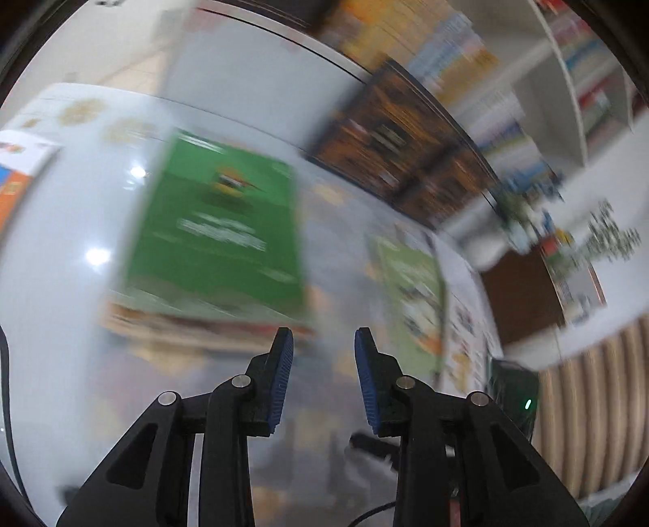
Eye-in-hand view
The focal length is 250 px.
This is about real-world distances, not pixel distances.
Compute the norm of the vector from the spot at (376, 405) to the spot at (138, 189). No need to be exact. Write numbers in words.
twenty-eight centimetres
Compute the norm of the vector from the spot at (203, 215) to the spot at (260, 311). No need to be exact. Write numbers in words.
ten centimetres
Compute the norm of the vector from the spot at (383, 273) to the spot at (494, 248). No need to be exact. Write numbers in words.
forty-nine centimetres
How far does the spot at (260, 311) lie from the point of view of this shot? No need to be exact. Write numbers in words.
nineteen centimetres
Estimate the camera's range to the spot at (494, 248). No need to be exact. Write numbers in words.
sixty-one centimetres
How much more distant than the spot at (138, 189) is the spot at (499, 196)? No need to be exact. Write numbers in words.
thirty-six centimetres
At what distance from the camera does the spot at (383, 273) appear? No need to be exact. Write numbers in words.
thirty-seven centimetres
Depth of the spot at (376, 405) from the viewer? No need to be exact. Write numbers in words.
seven centimetres
